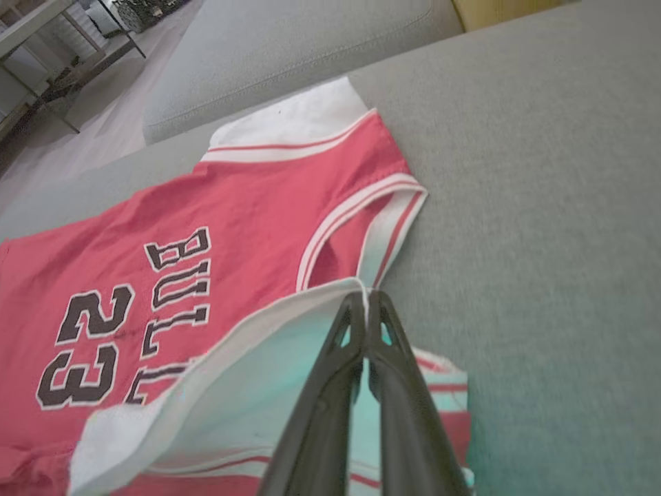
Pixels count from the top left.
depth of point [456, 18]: 499mm.
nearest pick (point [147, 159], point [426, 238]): Point [426, 238].
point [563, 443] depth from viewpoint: 121mm.
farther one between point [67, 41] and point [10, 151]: Point [67, 41].
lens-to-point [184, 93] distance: 594mm.
